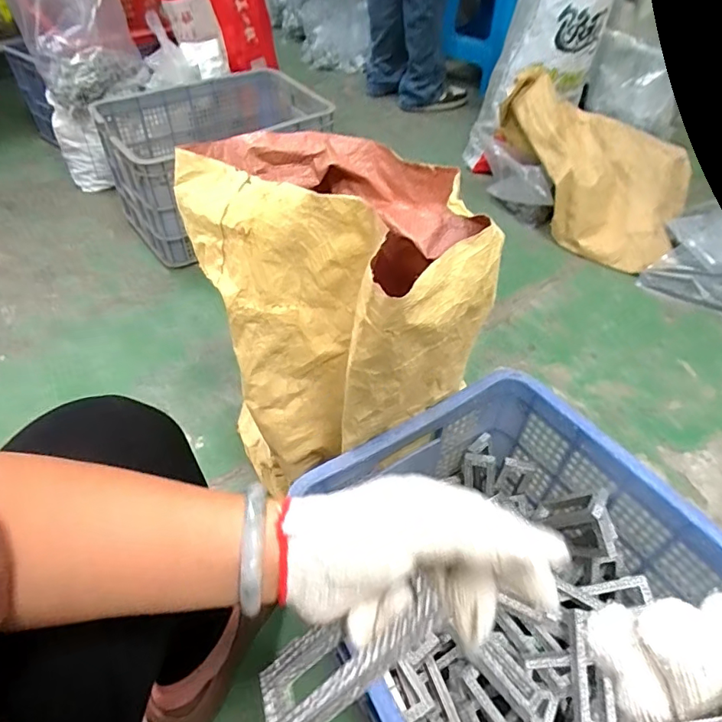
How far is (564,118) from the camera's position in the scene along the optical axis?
4.311ft

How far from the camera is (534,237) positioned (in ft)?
4.53

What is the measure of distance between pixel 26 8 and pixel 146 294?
864 mm

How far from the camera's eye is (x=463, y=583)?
0.27m

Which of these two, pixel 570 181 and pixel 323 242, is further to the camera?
pixel 570 181

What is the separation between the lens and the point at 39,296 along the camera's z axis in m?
1.21

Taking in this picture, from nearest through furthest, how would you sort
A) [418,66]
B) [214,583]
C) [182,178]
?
[214,583] → [182,178] → [418,66]

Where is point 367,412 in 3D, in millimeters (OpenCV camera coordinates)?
(7, 52, 508)

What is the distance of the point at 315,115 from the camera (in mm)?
1275

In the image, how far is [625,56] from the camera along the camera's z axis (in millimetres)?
1822

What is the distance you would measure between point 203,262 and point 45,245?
1082 mm

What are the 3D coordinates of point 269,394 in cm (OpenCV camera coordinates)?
(-10.9, 4.0, 60.4)

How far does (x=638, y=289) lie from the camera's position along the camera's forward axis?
1208mm

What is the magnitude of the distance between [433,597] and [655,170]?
138.4 centimetres

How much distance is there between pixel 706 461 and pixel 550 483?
38.5 cm

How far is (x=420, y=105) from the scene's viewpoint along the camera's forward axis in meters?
2.07

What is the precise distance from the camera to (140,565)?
9.99 inches

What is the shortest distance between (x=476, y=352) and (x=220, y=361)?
54.5 centimetres

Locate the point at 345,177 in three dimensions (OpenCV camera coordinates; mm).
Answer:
(-19, -226, 621)

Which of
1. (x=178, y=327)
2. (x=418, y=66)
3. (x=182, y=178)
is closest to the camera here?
(x=182, y=178)

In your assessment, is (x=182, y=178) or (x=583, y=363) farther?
(x=583, y=363)

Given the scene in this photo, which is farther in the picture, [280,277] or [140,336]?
[140,336]

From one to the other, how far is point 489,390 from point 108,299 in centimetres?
96.8
